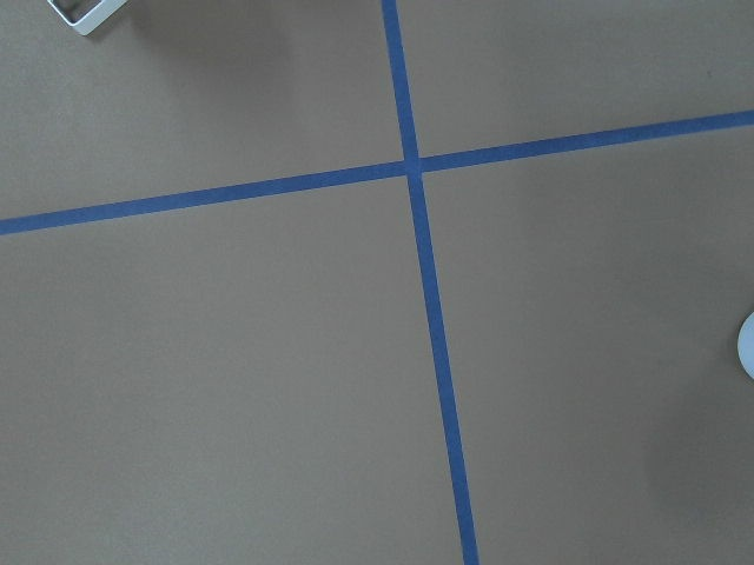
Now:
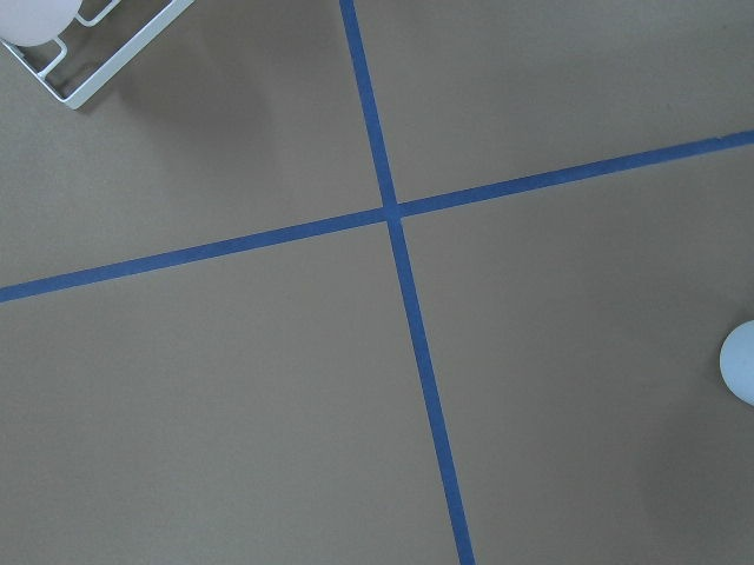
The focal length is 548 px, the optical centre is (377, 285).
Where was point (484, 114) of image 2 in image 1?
[517, 69]
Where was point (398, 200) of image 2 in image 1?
[420, 154]
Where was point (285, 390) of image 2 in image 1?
[291, 343]
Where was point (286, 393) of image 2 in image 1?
[292, 347]
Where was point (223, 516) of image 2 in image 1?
[221, 466]
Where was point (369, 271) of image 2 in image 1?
[385, 226]
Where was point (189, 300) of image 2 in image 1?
[196, 245]
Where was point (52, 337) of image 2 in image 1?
[52, 274]
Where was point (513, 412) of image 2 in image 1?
[523, 380]
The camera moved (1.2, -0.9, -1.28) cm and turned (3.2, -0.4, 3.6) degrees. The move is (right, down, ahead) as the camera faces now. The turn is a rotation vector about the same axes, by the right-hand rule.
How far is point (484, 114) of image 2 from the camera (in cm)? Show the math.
In image 1: (517, 69)
Lens distortion: small
Without the rotation = (517, 69) rotated by (-3.2, 0.4, -3.6) degrees = (506, 95)
Parallax in x = 506 - 484 = 22 px
Pixels from centre = 506 - 377 = 129 px
Depth = (focal length * move right - pixels from centre * move ahead) / parallax = (548 * 1.2 - 129 * (-1.28)) / 22 = (657.6 - (-165.12)) / 22 = 822.72 / 22 = 37.4 cm
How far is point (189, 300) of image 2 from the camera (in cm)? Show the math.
In image 1: (196, 245)
Lens distortion: small
Without the rotation = (196, 245) rotated by (-3.2, 0.4, -3.6) degrees = (199, 287)
Parallax in y = 287 - 300 = -13 px
Pixels from centre = 287 - 285 = 2 px
Depth = (focal length * move down - pixels from centre * move ahead) / parallax = (548 * (-0.9) - 2 * (-1.28)) / (-13) = (-493.2 - (-2.56)) / (-13) = -490.64 / (-13) = 37.7 cm
